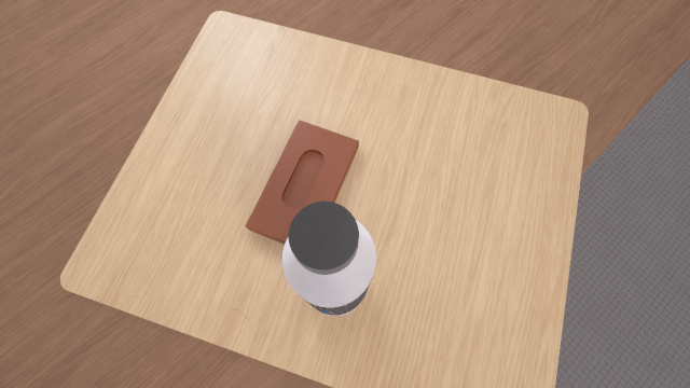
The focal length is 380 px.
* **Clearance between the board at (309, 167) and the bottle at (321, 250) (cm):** 0.5
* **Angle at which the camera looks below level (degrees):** 70
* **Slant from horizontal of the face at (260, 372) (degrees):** 0
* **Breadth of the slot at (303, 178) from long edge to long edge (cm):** 2.2
